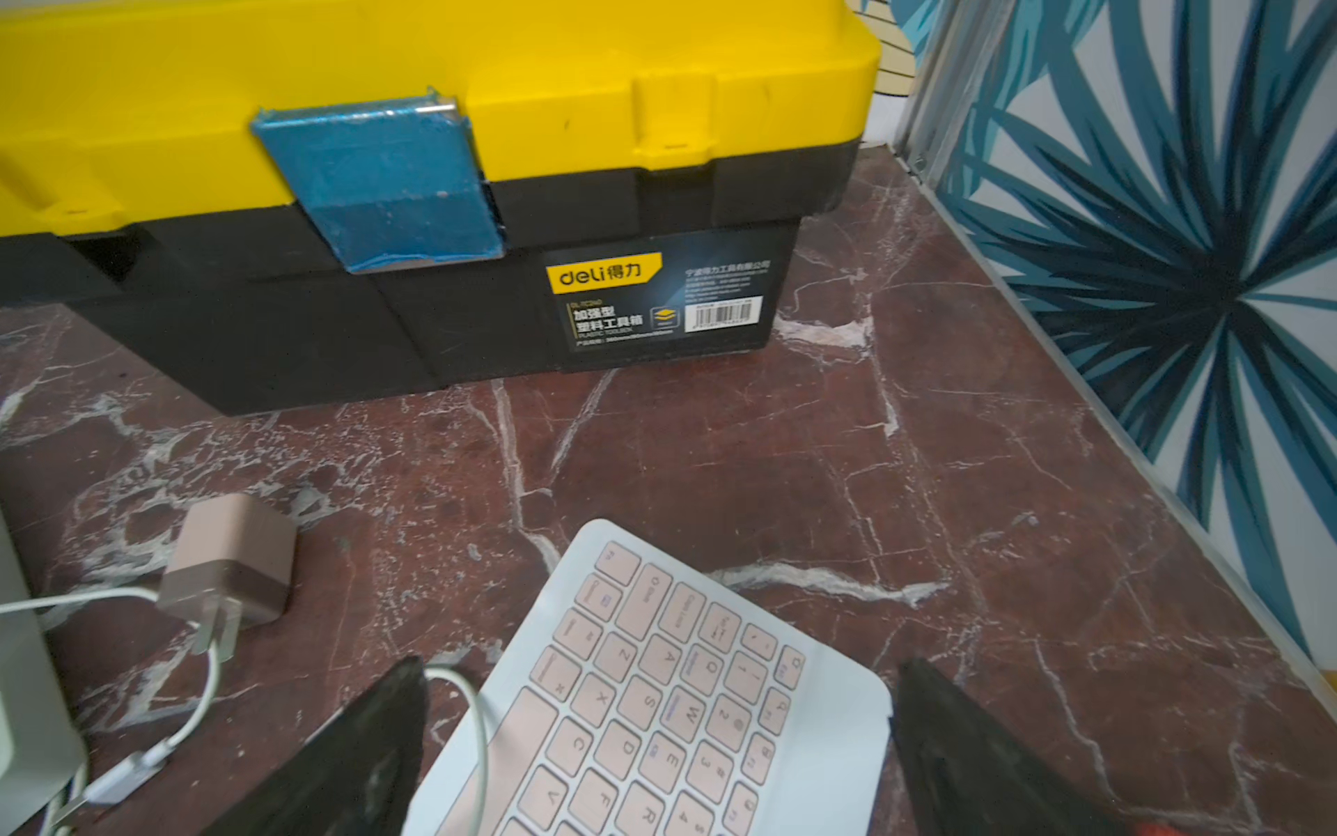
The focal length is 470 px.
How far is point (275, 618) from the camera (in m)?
0.22
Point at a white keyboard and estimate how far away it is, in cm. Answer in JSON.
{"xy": [675, 718], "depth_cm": 18.8}
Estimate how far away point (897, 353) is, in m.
0.29
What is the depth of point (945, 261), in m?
0.33
